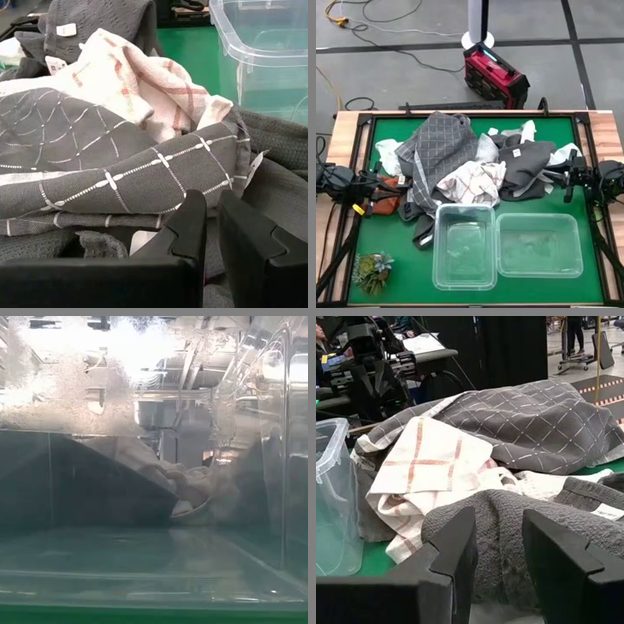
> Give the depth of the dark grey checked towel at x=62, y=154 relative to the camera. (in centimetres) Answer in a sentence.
Measured from the camera, the dark grey checked towel at x=62, y=154 is 23.3 cm away.
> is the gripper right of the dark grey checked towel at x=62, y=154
yep
